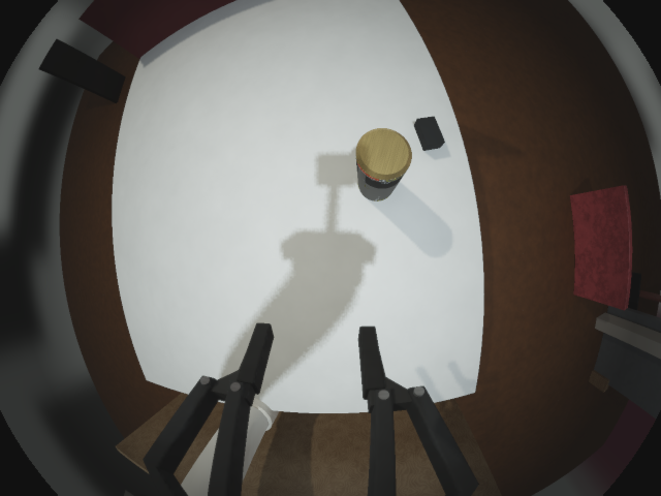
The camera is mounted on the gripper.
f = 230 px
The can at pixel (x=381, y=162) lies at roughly 19.2 centimeters from the camera.
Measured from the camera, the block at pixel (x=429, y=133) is 28.4 centimeters away.
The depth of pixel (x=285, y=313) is 35.2 centimeters.
